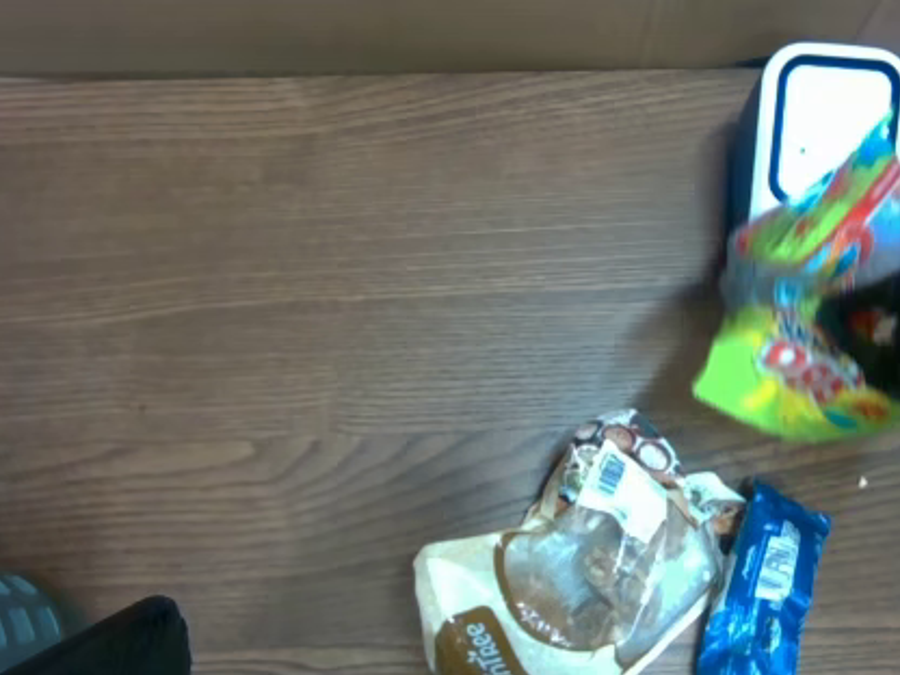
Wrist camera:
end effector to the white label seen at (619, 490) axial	0.266 metres
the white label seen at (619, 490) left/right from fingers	Right by 0.040 metres
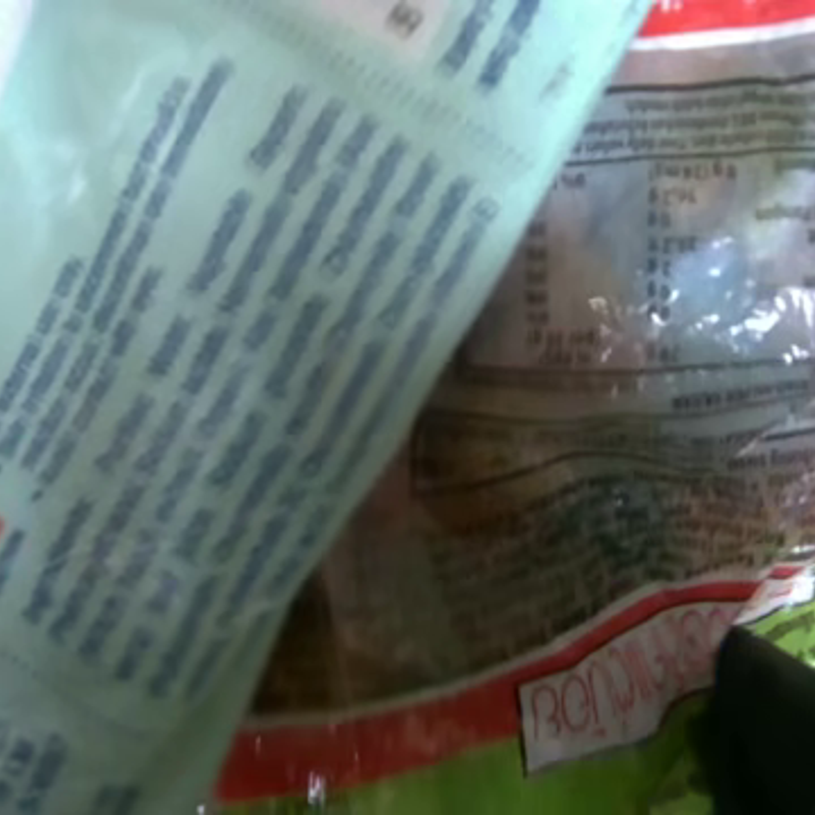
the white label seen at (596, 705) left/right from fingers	Right by 0.036 metres
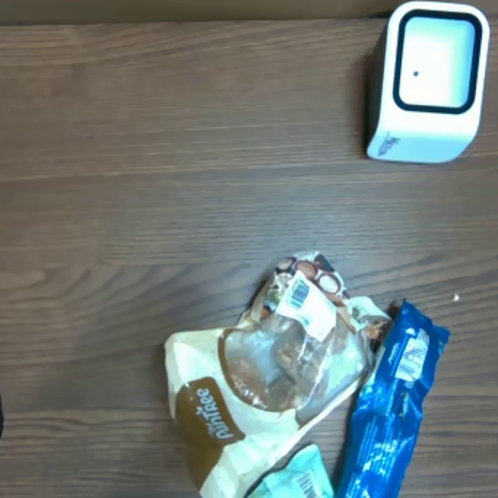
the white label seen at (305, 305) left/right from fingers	Right by 0.051 metres
